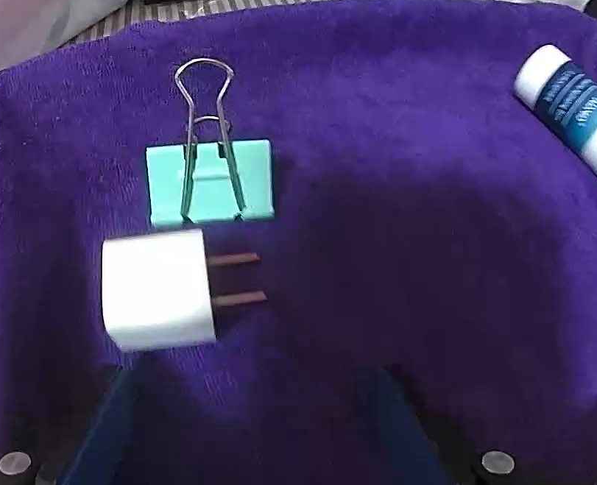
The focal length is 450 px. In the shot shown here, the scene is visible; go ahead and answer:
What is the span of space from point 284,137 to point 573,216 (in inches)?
5.18

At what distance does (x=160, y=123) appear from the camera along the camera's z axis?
169mm

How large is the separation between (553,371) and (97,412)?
0.14 metres

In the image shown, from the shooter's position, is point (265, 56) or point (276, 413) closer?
point (276, 413)

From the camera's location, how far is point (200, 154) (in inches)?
5.66

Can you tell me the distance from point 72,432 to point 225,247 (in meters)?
0.08

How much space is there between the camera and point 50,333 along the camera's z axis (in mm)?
114

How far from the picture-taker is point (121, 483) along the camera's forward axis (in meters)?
0.10

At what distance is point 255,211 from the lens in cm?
15.2

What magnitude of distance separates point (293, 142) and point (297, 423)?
0.348 feet

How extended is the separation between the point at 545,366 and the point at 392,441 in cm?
7.5

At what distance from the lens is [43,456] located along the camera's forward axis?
0.225 ft

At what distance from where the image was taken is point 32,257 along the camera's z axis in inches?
4.76

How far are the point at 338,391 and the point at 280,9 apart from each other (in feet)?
0.50

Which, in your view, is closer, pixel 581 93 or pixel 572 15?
pixel 581 93

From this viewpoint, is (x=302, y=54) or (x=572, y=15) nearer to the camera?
(x=302, y=54)

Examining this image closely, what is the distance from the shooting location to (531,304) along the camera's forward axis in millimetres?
149

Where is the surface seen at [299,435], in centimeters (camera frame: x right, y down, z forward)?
(0.1, 5.4, 11.9)

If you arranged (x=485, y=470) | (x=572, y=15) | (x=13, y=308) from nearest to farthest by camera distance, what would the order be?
1. (x=485, y=470)
2. (x=13, y=308)
3. (x=572, y=15)

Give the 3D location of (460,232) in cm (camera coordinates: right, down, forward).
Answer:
(6.1, -0.4, 16.2)

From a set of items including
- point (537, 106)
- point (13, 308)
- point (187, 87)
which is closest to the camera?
point (13, 308)

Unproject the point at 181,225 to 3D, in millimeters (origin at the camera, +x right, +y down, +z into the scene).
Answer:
(-39, -6, 149)

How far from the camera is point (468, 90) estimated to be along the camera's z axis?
0.21 m
